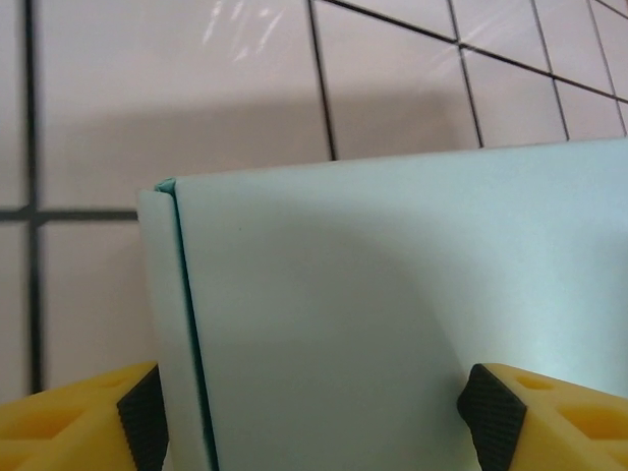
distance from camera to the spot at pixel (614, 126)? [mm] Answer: About 317mm from the camera.
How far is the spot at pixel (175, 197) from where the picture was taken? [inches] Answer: About 3.2in.
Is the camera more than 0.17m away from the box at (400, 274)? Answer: No
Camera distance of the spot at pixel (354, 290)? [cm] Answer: Maybe 9.0cm.
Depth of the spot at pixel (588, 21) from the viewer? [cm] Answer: Looks like 33.6cm.
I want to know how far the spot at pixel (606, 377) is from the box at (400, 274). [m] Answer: Just about 0.073m.
